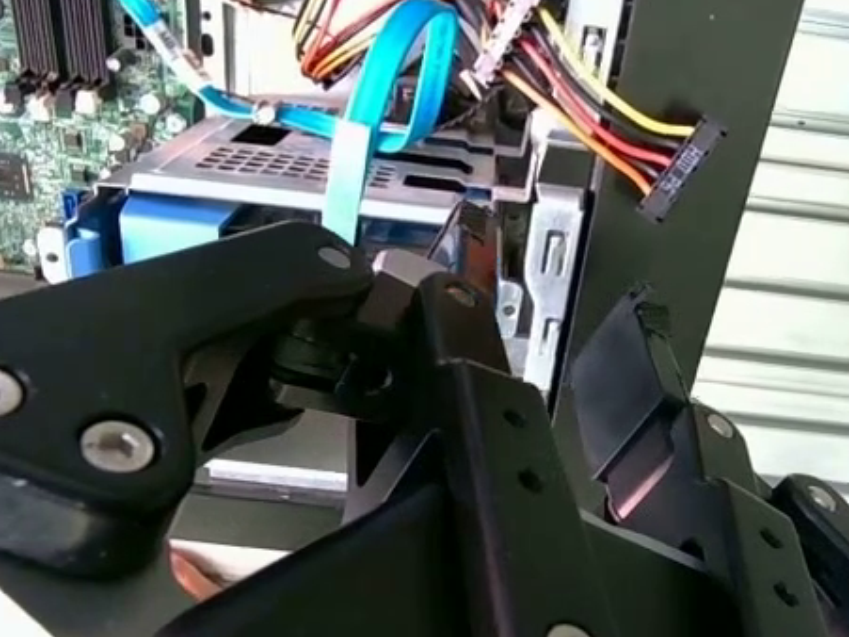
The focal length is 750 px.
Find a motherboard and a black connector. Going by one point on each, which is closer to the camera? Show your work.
Motherboard: pixel (23, 87), depth ≈ 30.3 cm
Black connector: pixel (697, 149), depth ≈ 15.7 cm
Depths: 15.7 < 30.3
Closer: black connector
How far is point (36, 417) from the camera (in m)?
0.065
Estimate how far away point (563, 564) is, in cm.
7.3
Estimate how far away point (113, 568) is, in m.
0.065
